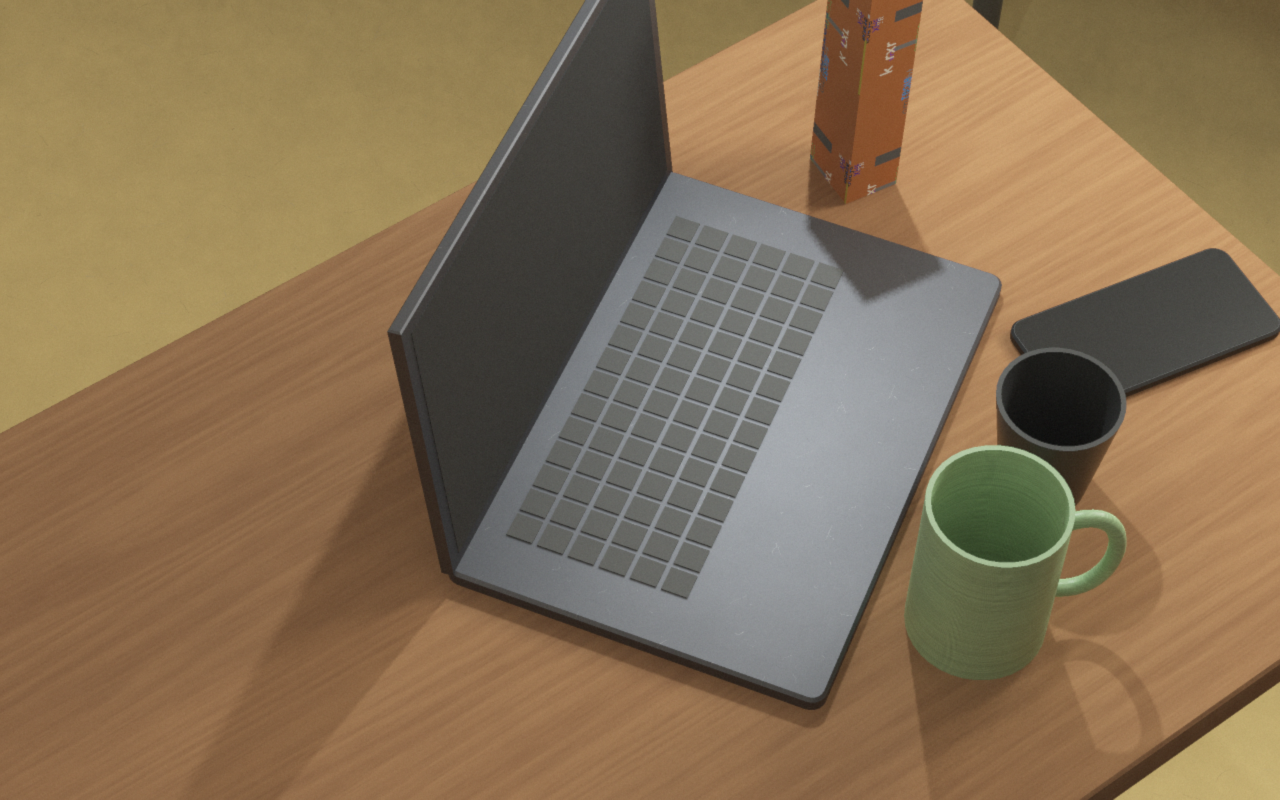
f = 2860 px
Q1. Say how far pixel (469, 170) is from the laptop seen at (671, 385). Answer in feet.
A1. 3.5

Q2. What depth would a depth sensor at the camera report for the mug seen at (1001, 524) (feet)?
A2. 5.3

Q3. Work out how far the cup seen at (1060, 411) is from the camera's viewpoint. Answer in feet.
A3. 5.5

Q4. Estimate depth: the laptop seen at (671, 385). Answer in feet.
A4. 5.6

Q5. Please report the distance between the lens and pixel (704, 502). Answer in feet.
A5. 5.4

Q6. In this picture, how far from the camera is the phone seen at (1158, 321) (feet)?
A6. 5.7

Q7. Camera-to-pixel (469, 170) range (feet)?
A7. 9.0

Q8. For the log: distance between the mug seen at (1001, 524) and pixel (702, 663) (feet)?
A8. 0.6

